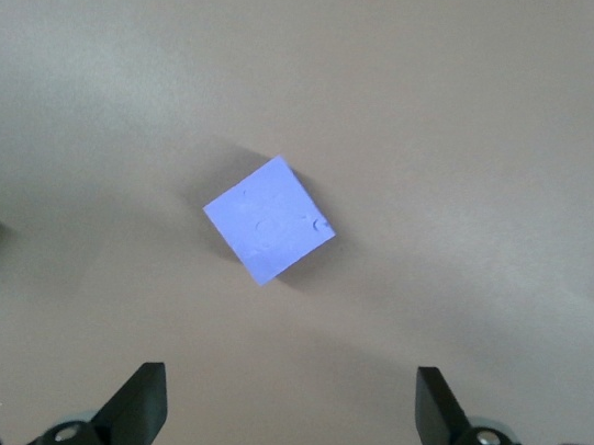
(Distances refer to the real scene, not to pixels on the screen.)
The straight-line distance between the point at (561,364) and the point at (276,333) is 0.245 meters.
The camera depth at the point at (236,56) is 0.321 meters.
From the lens, the point at (261,441) is about 0.344 meters away.
The camera is separated from the point at (0,207) by 0.323 meters.
Along the camera's viewing axis, the point at (561,364) is 0.348 meters out.
In this image, the depth of the point at (276,333) is roughly 0.338 meters.
